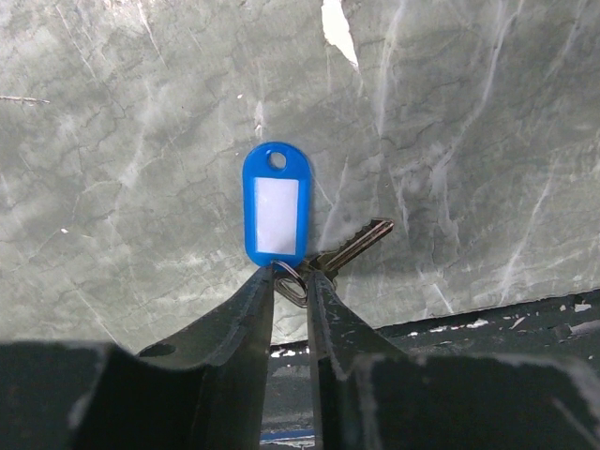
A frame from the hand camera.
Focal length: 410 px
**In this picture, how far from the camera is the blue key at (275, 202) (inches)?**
approx. 5.4 in

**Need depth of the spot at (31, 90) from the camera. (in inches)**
approx. 5.0 in

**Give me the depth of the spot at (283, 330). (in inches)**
approx. 6.9 in

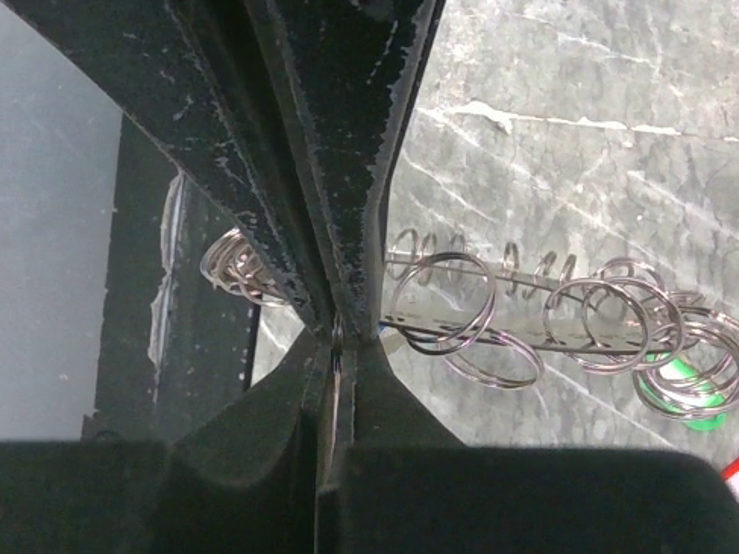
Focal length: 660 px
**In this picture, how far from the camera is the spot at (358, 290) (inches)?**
approx. 4.3 in

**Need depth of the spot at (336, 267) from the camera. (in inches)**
approx. 4.0 in

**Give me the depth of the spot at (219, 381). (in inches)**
approx. 16.7 in

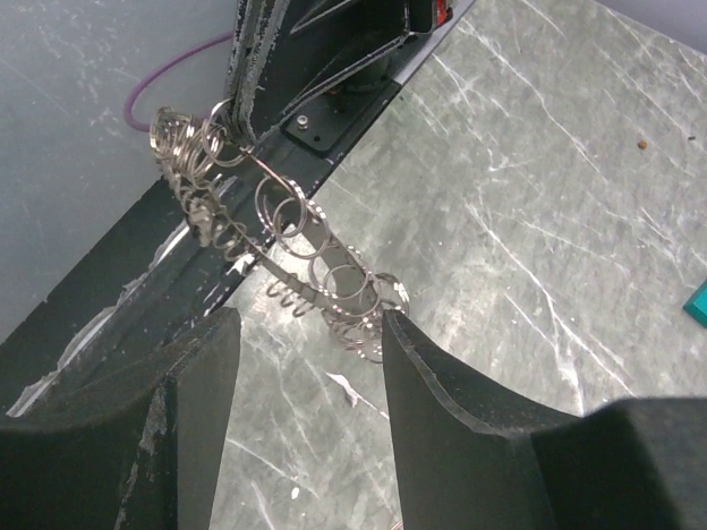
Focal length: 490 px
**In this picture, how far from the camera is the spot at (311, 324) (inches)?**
approx. 15.9 in

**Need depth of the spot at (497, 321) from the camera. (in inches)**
approx. 16.4 in

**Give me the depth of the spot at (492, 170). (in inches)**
approx. 18.5 in

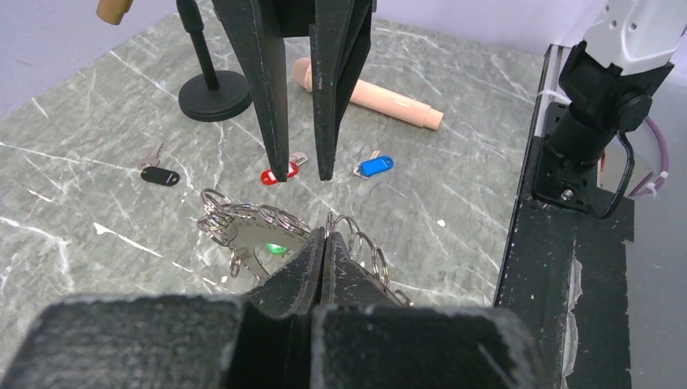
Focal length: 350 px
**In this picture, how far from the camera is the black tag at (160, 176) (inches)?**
approx. 17.2 in

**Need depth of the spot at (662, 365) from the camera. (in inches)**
approx. 12.1 in

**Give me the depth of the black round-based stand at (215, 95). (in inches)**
approx. 20.3 in

